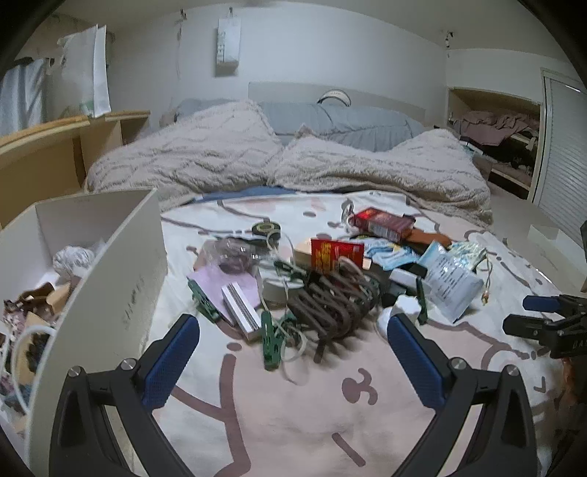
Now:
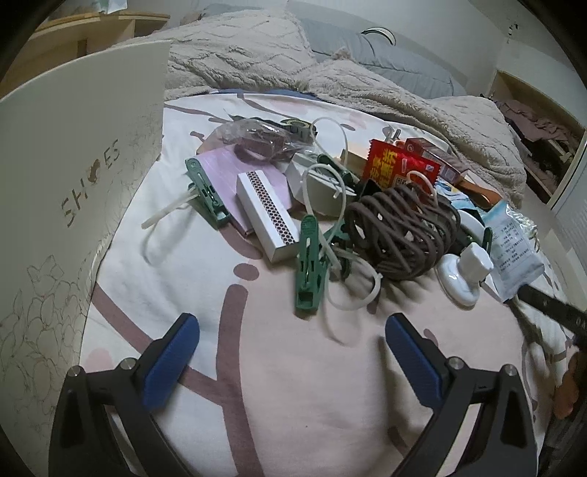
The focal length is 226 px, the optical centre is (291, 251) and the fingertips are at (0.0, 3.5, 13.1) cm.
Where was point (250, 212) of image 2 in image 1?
[232, 311]
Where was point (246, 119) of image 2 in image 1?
[222, 242]
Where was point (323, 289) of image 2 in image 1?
[281, 352]
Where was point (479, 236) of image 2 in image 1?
[411, 285]
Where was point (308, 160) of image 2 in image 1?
[269, 264]
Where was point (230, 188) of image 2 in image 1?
[219, 295]
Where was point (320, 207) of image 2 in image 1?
[278, 299]
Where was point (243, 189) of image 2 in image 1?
[225, 298]
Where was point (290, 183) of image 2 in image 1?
[258, 284]
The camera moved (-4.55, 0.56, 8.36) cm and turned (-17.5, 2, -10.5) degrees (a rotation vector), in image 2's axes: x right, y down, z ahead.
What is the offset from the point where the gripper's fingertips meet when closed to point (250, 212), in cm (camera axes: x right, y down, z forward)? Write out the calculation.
In image 1: (232, 311)
Lens distortion: too large to triangulate
Depth by eye ≈ 13.9 cm
Right of the camera = (x − centre x) × depth ÷ focal length = (250 − 291) × 13.9 ÷ 226 = -2.5 cm
Down from the camera = (y − centre y) × depth ÷ focal length = (212 − 251) × 13.9 ÷ 226 = -2.4 cm
From the fingertips = (right, down, depth) − fingertips = (-2.5, -2.4, 13.9) − (0.0, 3.5, 13.1) = (-2.5, -5.9, 0.8) cm
Between the fingers? no
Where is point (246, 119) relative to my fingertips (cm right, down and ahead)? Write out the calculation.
In image 1: (222, 242)
Lens distortion: too large to triangulate
Depth by eye ≈ 17.2 cm
Right of the camera ≈ -3.9 cm
Down from the camera ≈ -11.7 cm
From the fingertips = (right, down, depth) − fingertips = (-3.9, -11.7, 17.2) − (0.0, 3.5, 13.1) = (-3.9, -15.2, 4.1) cm
Between the fingers? no
